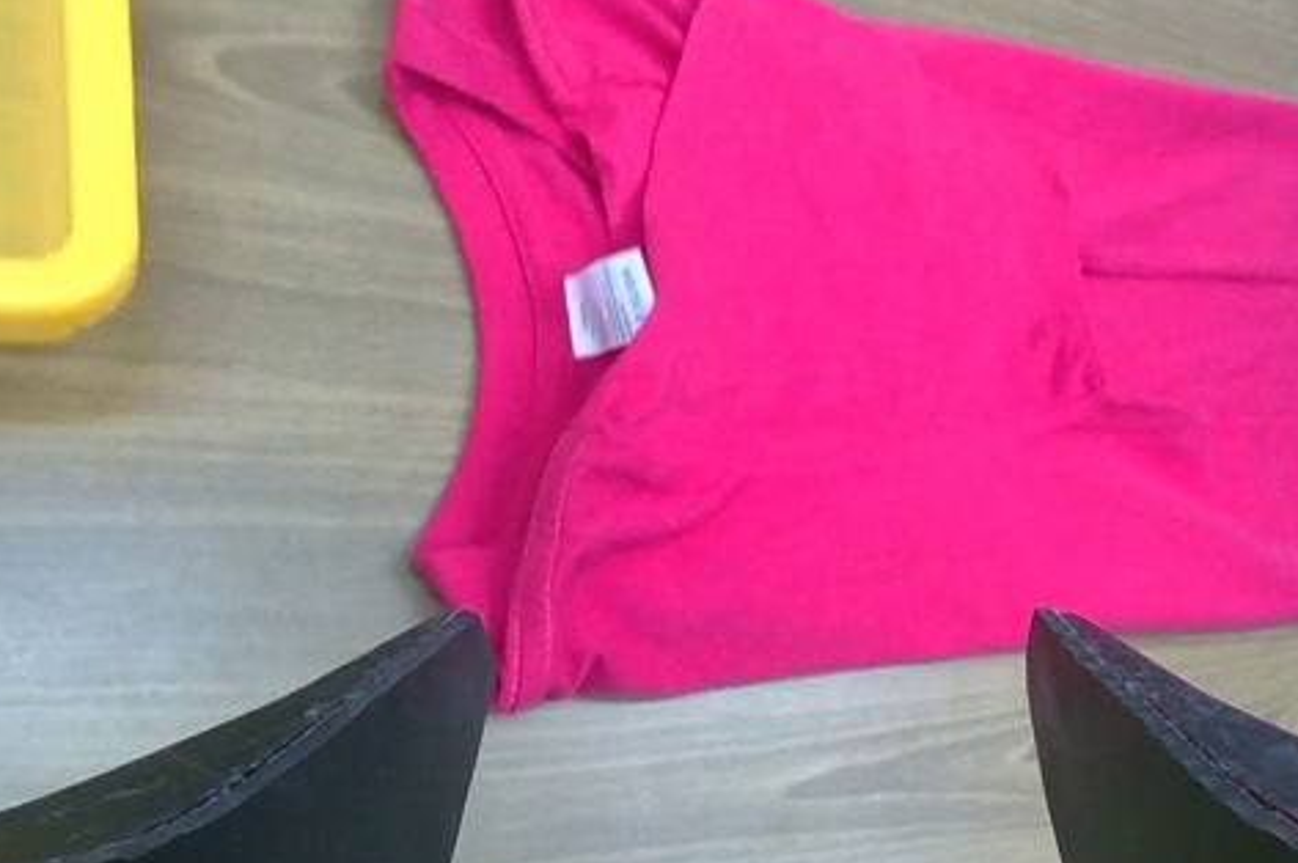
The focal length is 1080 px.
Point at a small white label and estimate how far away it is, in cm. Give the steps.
Pixel: (611, 295)
Edges: (594, 261), (621, 344)
Apparent size = sqrt((621 - 594)^2 + (344 - 261)^2) = 87 px
True size: about 2.6 cm
Depth = focal length * true size / apparent size = 1080 * 2.6 / 87 = 32.3 cm
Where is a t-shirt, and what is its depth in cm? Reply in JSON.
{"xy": [897, 336], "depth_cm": 38.0}
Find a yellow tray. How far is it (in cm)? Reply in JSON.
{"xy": [26, 163], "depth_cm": 26.5}
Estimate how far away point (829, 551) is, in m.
0.344
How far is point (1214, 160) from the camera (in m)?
0.499
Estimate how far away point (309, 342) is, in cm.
29.2
